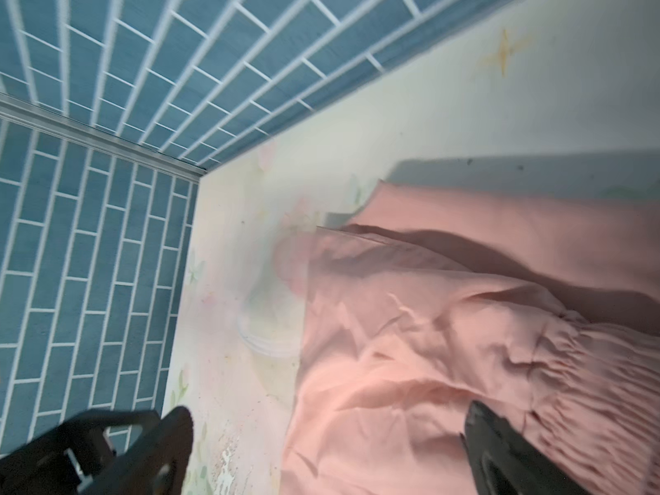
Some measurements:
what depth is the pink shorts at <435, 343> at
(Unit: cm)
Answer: About 16.7cm.
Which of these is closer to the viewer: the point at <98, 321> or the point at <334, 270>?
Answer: The point at <334, 270>.
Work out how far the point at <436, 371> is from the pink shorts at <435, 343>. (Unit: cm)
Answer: About 1.5cm.
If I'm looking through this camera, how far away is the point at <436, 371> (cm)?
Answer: About 16.4cm.
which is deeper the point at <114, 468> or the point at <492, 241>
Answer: The point at <492, 241>.
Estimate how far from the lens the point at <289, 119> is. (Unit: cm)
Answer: About 42.2cm.
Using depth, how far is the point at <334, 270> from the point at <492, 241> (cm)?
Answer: About 12.4cm.
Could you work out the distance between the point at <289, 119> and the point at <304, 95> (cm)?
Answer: About 4.9cm.
